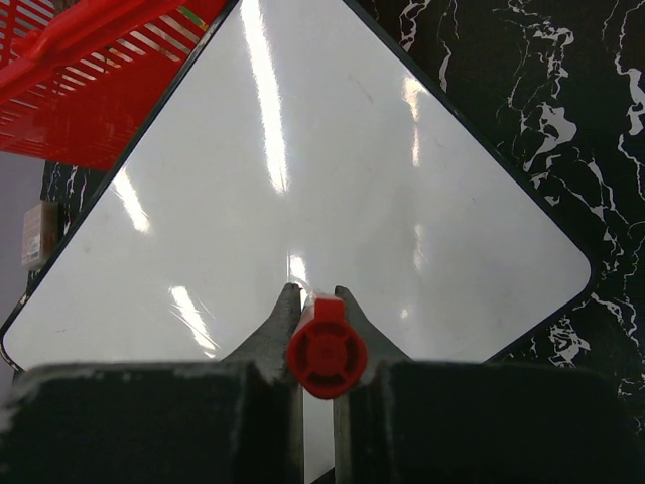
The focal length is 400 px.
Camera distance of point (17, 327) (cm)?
34.3 cm.

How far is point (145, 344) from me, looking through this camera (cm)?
33.0 cm.

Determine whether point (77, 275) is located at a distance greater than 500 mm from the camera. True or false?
False.

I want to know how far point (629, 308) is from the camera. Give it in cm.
27.4 cm.

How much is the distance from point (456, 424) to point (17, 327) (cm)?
42.0 cm.

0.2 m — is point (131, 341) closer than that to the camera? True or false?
False.

